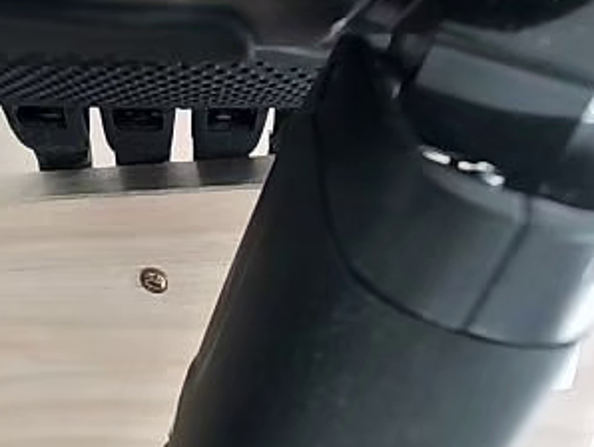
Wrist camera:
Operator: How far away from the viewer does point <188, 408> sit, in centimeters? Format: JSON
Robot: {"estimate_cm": 7.1}
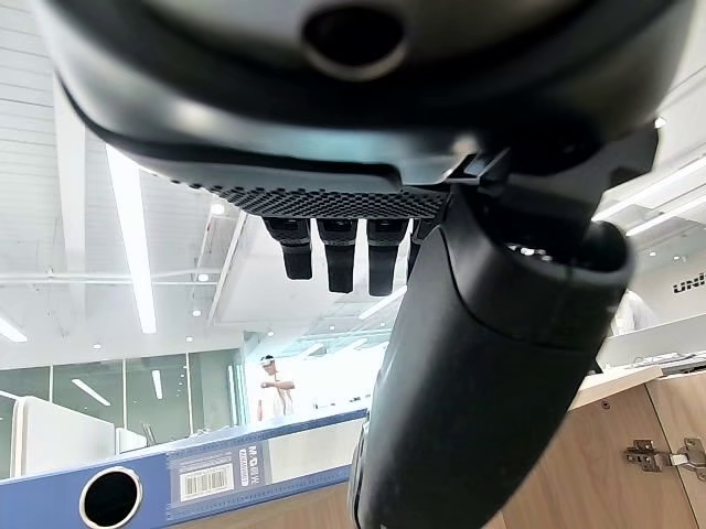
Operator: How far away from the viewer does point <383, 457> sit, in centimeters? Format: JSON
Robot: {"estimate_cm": 7.9}
